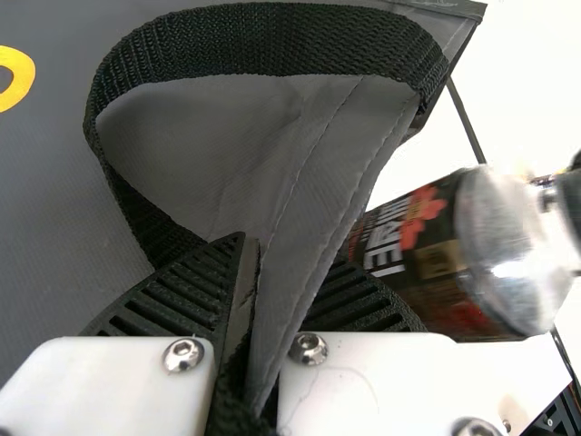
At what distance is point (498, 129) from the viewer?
51.4cm

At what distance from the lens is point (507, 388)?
39.4 cm

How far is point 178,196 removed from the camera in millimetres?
235

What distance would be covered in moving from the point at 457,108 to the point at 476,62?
0.10 meters

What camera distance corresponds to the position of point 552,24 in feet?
2.02

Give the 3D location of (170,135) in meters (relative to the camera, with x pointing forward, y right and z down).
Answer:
(0.245, -0.084, -0.053)

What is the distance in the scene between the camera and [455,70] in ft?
1.66

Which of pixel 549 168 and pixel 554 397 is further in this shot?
pixel 549 168

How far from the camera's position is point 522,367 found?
415 mm

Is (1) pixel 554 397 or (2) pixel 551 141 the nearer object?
(1) pixel 554 397

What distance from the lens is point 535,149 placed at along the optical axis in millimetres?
538

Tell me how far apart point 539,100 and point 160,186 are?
2.049ft

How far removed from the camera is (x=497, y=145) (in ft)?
1.65

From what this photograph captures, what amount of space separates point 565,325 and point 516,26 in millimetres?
487

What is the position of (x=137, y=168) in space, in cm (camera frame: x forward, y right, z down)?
(24.3, -10.5, -3.0)

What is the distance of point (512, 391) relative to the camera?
1.304 feet

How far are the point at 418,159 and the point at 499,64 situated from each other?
0.886 ft

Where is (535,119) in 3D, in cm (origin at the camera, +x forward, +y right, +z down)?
(55.8, 39.0, -14.8)

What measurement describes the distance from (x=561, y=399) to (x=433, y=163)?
312 millimetres

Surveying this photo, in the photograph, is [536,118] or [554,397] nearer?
[554,397]

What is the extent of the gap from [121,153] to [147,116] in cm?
3.2
